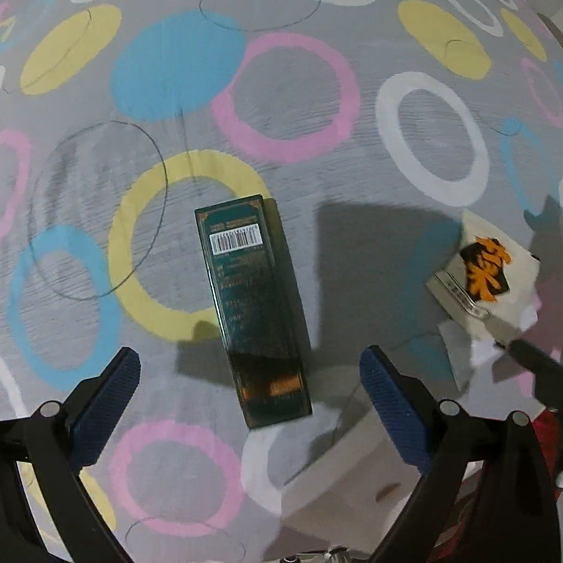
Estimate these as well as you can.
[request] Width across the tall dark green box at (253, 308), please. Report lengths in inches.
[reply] Approx. 1.4 in
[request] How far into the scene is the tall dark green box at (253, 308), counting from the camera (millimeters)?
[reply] Approx. 135 mm
